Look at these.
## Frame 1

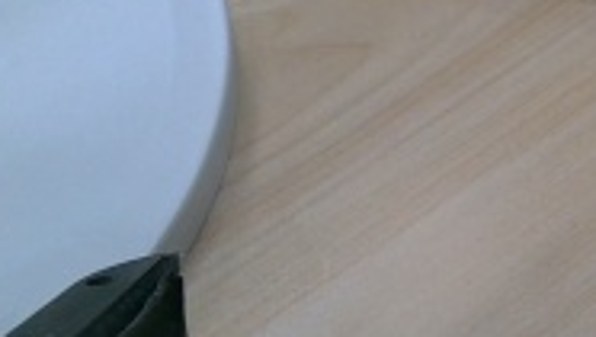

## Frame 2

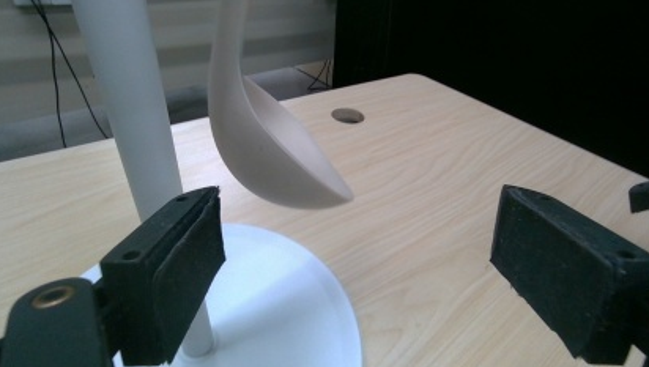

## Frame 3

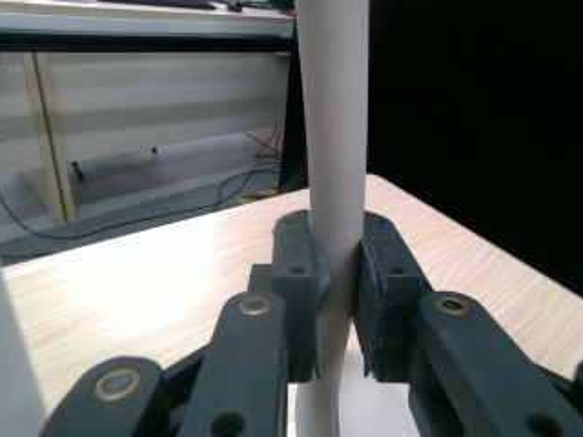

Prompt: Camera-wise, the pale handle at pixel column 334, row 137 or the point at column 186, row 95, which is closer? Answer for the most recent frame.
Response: The pale handle at pixel column 334, row 137

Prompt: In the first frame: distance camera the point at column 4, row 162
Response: 0.152 m

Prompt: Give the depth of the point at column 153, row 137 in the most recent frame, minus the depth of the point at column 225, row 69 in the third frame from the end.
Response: 1.337 m

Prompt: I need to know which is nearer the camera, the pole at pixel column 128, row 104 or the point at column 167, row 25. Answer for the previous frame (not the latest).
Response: The pole at pixel column 128, row 104

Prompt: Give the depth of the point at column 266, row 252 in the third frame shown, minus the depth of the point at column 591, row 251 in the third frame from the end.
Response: 0.322 m

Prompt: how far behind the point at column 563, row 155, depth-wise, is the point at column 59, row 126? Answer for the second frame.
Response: 1.039 m

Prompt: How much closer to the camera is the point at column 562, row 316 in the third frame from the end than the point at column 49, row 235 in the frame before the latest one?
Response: 0.142 m

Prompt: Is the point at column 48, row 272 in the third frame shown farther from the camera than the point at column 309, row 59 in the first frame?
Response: Yes

